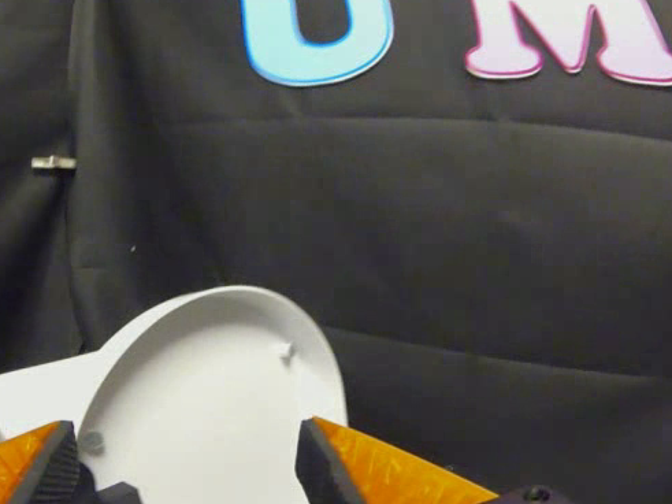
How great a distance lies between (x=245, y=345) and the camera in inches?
15.51

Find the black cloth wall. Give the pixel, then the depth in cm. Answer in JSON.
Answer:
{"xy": [468, 219], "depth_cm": 66.5}

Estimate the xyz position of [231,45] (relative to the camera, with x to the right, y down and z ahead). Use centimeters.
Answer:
(-18.7, -49.5, 82.9)

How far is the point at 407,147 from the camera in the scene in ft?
2.284

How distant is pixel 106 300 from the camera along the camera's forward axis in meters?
1.016

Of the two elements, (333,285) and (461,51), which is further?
(333,285)

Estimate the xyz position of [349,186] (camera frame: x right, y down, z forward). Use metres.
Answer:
(0.026, -0.123, 0.749)

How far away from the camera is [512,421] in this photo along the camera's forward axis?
0.641 m

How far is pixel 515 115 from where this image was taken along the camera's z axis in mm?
611

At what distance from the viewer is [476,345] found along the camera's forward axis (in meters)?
0.669

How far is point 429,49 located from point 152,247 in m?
0.772

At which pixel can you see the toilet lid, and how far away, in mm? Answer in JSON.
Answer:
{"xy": [203, 397], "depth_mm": 344}

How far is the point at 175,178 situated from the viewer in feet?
3.062

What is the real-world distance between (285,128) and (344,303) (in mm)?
375

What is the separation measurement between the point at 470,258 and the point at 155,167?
2.378 ft

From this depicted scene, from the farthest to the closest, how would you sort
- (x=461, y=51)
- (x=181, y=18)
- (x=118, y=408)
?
(x=181, y=18) → (x=461, y=51) → (x=118, y=408)

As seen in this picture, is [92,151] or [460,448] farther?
[92,151]

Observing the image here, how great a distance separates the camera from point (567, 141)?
58.0 cm

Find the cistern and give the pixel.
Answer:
(25,404)

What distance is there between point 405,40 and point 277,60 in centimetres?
26.1
